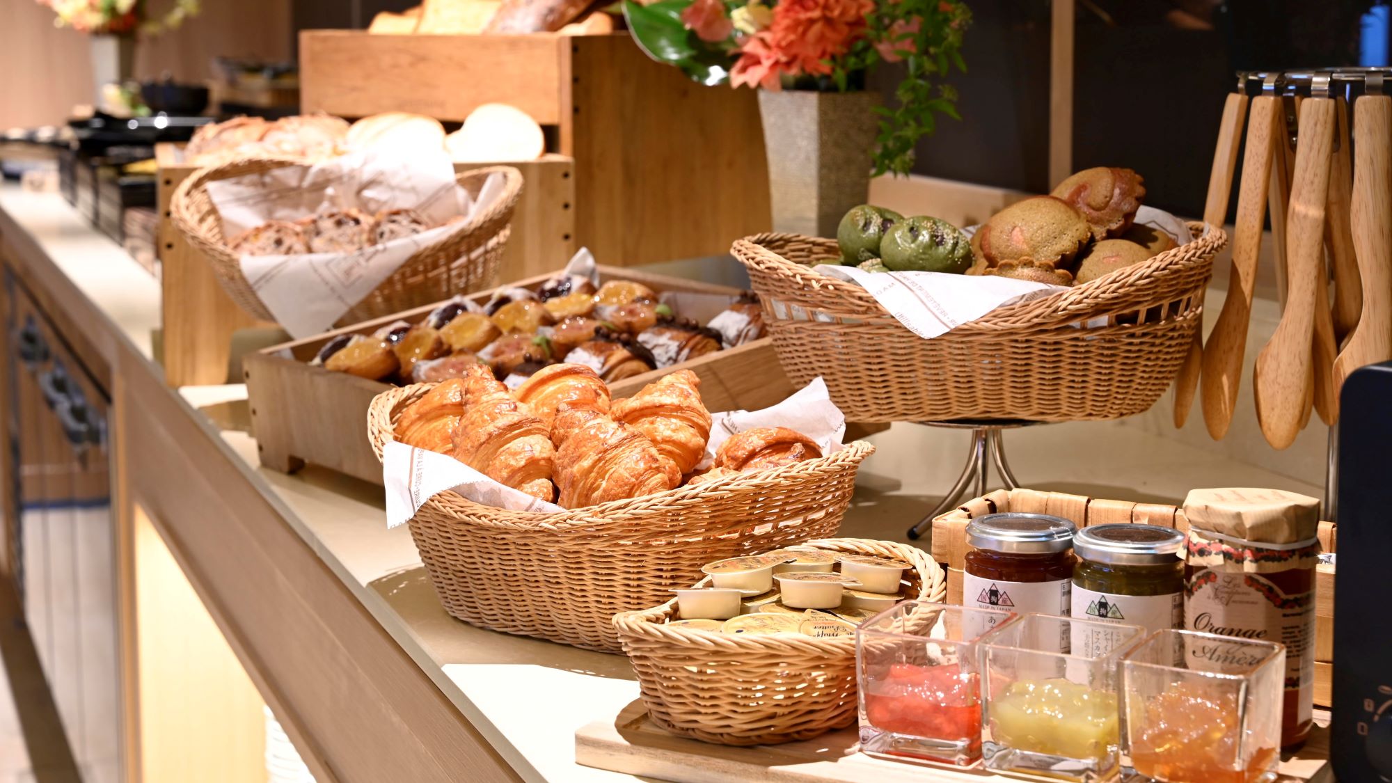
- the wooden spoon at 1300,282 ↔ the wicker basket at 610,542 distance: 0.50 m
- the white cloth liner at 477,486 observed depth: 1.53 m
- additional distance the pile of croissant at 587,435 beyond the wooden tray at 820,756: 0.23 m
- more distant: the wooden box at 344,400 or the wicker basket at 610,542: the wooden box
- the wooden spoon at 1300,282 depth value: 1.57 m
